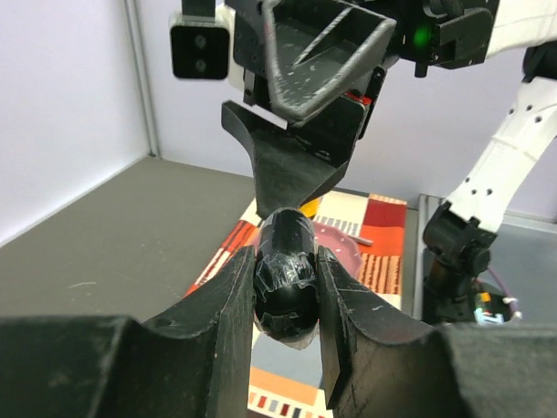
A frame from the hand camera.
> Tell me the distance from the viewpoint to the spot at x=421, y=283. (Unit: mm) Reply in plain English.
The distance between the lens and the spot at x=421, y=283 is 576mm.
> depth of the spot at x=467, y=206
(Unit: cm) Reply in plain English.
The range from the camera to the spot at x=467, y=206 is 47.4cm.
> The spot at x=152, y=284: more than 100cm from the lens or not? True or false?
false
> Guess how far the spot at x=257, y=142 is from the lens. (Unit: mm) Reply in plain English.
The camera sees the spot at x=257, y=142 at a depth of 225mm.
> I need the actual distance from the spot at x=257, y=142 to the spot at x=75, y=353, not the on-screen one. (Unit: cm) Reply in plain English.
distance from the spot at x=257, y=142 to the spot at x=75, y=353 is roughly 20.0cm
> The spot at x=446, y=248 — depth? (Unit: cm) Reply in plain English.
The spot at x=446, y=248 sits 49.3cm from the camera.
